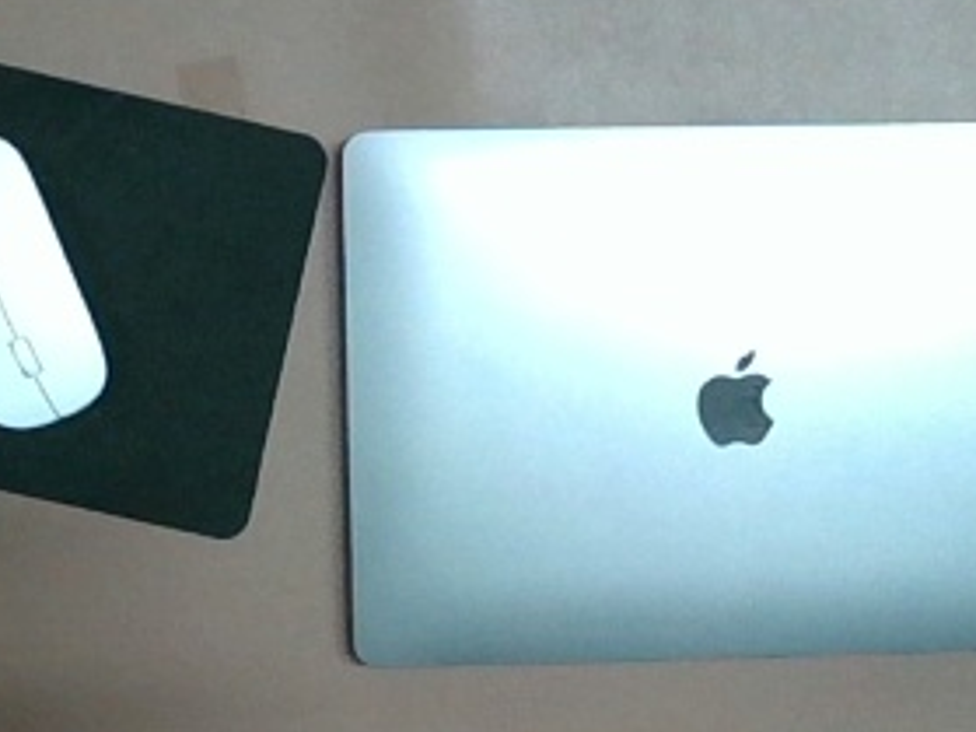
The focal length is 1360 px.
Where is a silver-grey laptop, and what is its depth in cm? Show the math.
Position in the image: (704, 394)
Edge pixels: (728, 126), (735, 652)
Span in the image = sqrt((735 - 728)^2 + (652 - 126)^2) = 526 px
Actual span ≈ 20.9 cm
Depth = focal length * actual span / span in the image = 1360 * 20.9 / 526 = 54.0 cm
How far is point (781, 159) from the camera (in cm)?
52.7
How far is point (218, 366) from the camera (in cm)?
53.6
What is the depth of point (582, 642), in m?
0.55
